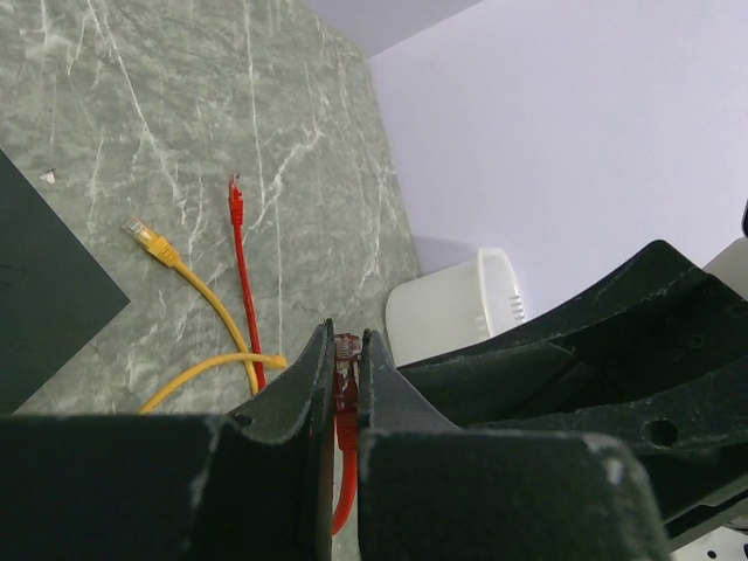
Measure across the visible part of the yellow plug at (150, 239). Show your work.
Real span ≈ 4.2 cm
Opposite edges: (129, 219), (176, 264)
Apparent span = sqrt((176 - 129)^2 + (264 - 219)^2) = 65 px
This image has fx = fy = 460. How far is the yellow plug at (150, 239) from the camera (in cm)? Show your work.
Depth = focal length * real span / apparent span = 460 * 4.2 / 65 = 29.7 cm
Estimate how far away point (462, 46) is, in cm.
77.1
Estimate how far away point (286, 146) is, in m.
0.506
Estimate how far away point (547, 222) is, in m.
0.744
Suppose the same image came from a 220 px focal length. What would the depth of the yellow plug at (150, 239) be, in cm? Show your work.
Depth = focal length * real span / apparent span = 220 * 4.2 / 65 = 14.2 cm
